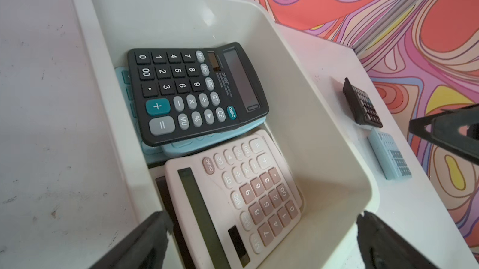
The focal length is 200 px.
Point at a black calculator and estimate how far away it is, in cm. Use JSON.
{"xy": [197, 88], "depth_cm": 24.2}
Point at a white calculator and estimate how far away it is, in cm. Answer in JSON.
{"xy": [235, 196], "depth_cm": 21.3}
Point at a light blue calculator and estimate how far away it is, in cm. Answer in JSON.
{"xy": [157, 154], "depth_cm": 21.0}
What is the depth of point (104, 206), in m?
0.211
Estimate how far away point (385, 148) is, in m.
0.502
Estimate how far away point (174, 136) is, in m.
0.204
